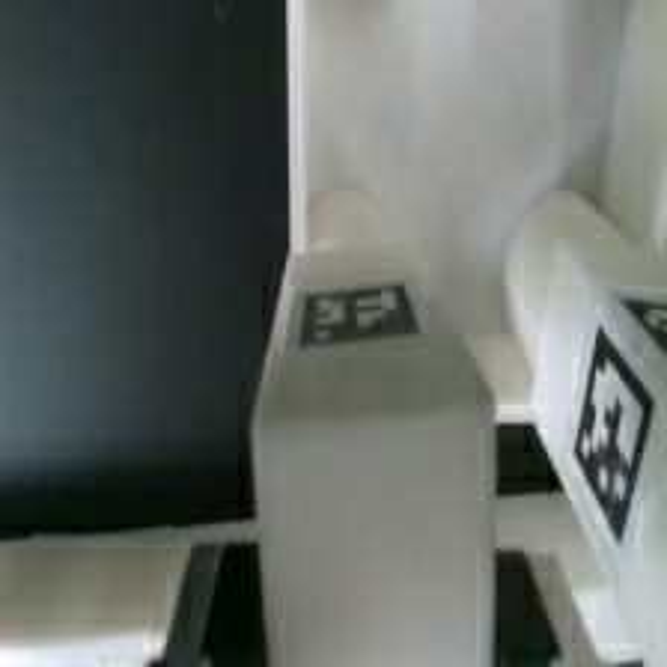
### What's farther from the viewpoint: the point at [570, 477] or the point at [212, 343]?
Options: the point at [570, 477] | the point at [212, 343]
the point at [212, 343]

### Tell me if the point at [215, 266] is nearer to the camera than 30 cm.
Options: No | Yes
Yes

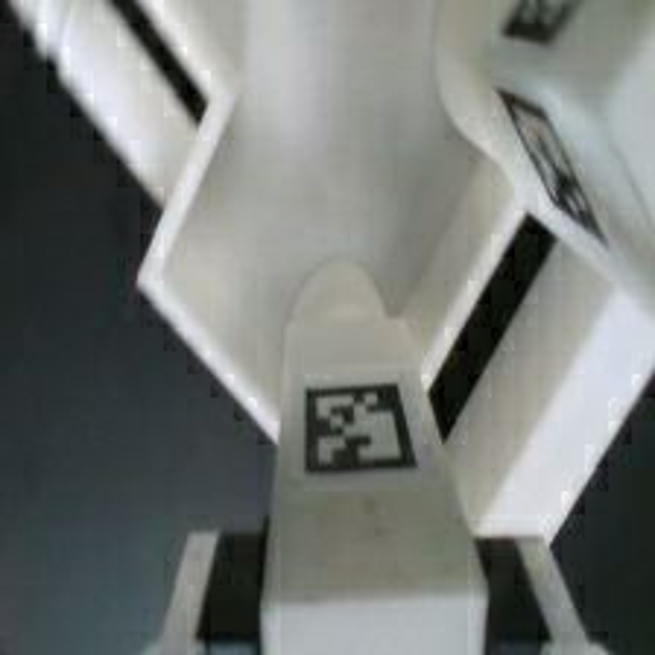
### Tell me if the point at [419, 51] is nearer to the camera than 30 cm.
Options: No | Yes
Yes

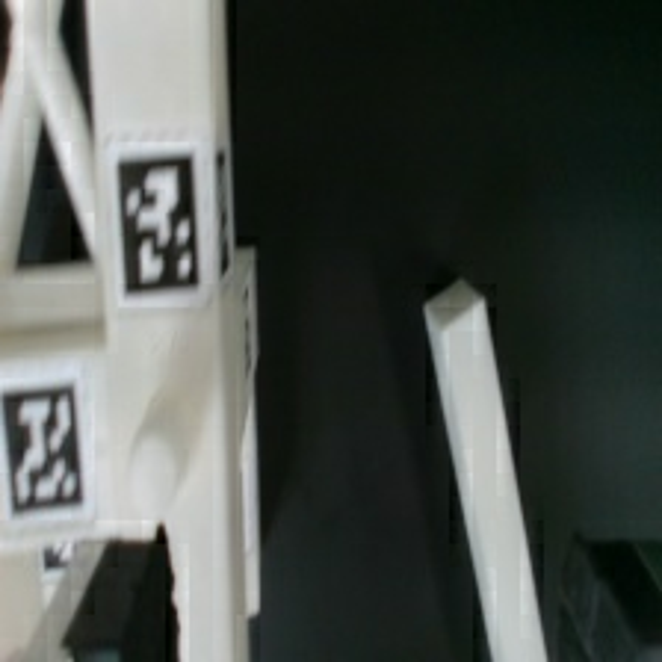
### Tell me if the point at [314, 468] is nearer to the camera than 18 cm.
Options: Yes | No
No

